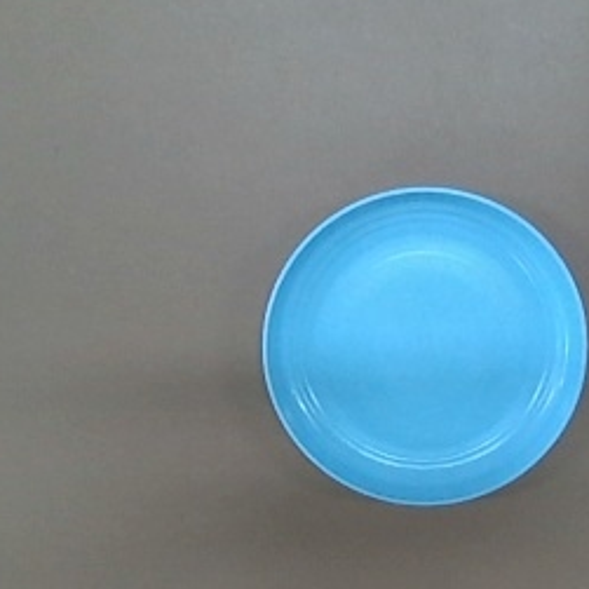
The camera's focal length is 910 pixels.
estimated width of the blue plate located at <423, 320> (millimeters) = 195
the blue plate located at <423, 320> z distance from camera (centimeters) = 56
